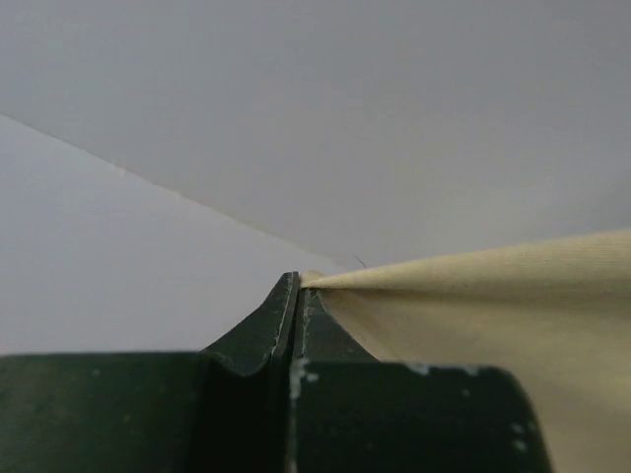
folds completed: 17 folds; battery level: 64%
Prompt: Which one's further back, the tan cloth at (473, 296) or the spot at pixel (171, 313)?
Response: the spot at pixel (171, 313)

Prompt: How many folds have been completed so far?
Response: 17 folds have been completed so far.

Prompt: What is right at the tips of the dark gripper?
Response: The edge of a piece of cloth is at the tips of the gripper.

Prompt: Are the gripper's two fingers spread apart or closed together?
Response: The gripper's fingers are closed together at their tips.

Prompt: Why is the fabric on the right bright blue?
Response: It isn't blue; the fabric on the right is a pale cream or tan colour.

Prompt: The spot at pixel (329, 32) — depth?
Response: 27.2 centimeters

